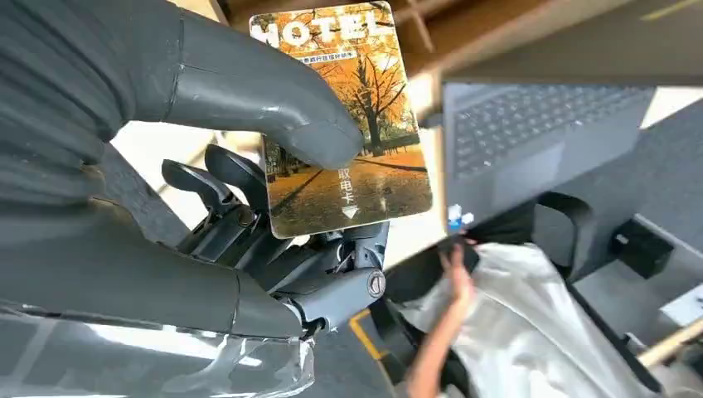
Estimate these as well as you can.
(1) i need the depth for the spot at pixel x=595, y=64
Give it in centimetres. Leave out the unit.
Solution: 21.5
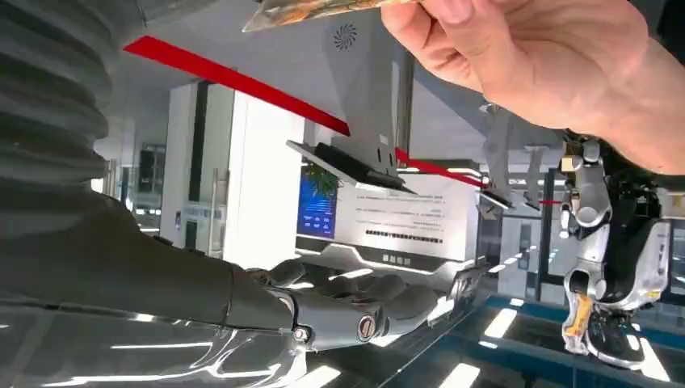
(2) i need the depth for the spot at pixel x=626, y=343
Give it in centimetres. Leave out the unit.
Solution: 156.9
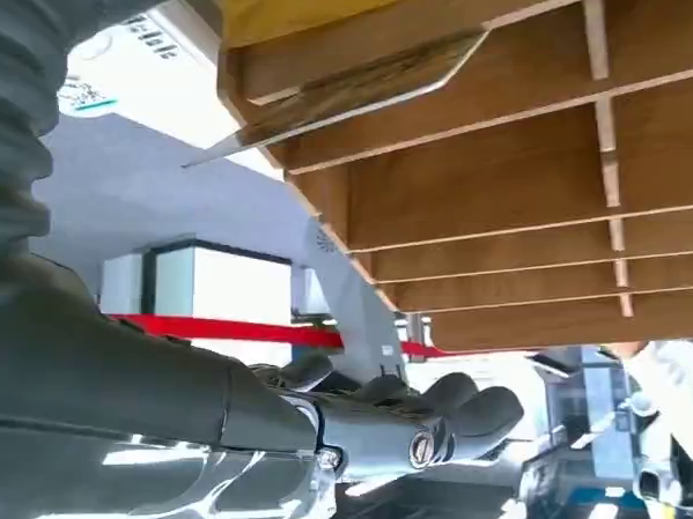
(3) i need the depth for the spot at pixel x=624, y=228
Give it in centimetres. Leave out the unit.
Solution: 17.3
